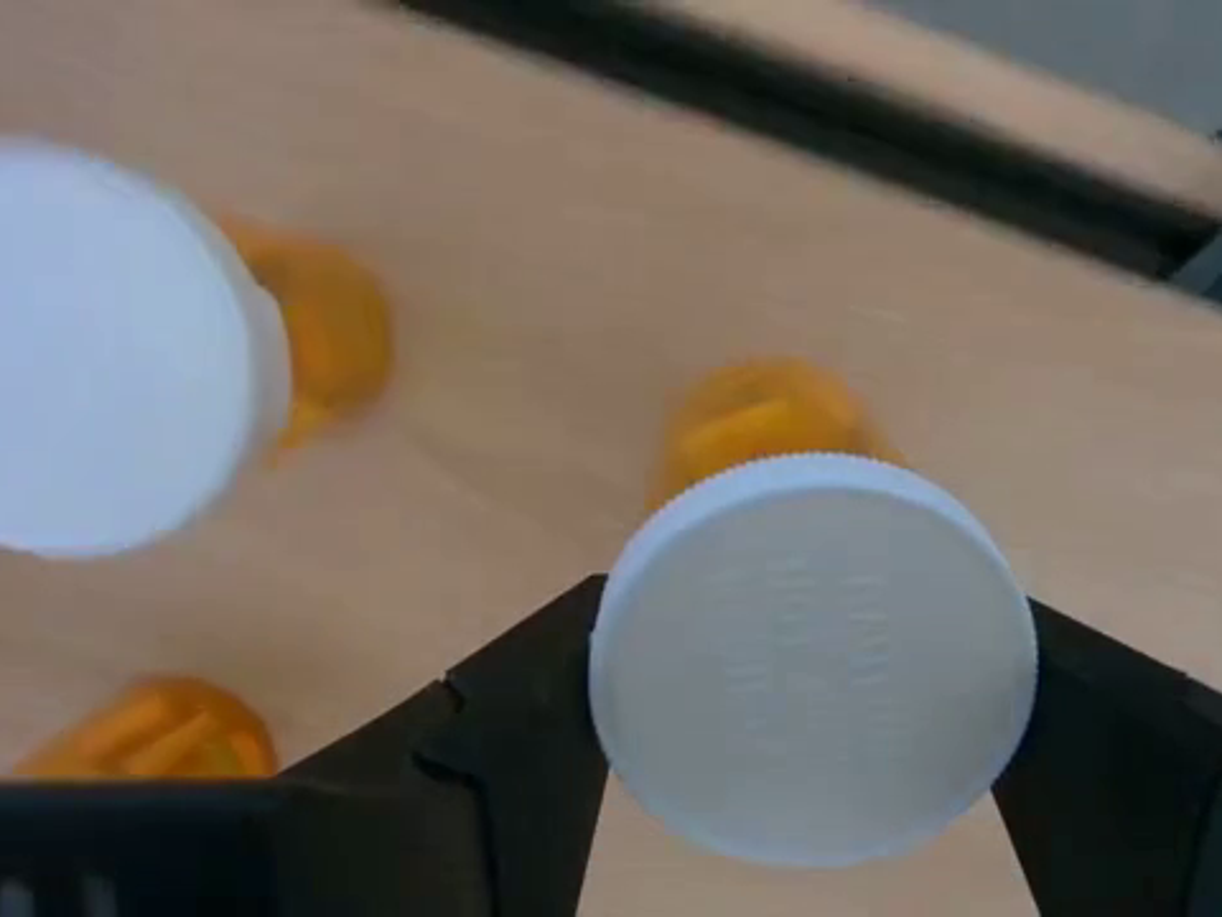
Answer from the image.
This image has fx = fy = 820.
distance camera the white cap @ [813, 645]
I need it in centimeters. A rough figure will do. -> 8cm
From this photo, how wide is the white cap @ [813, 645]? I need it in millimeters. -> 43mm
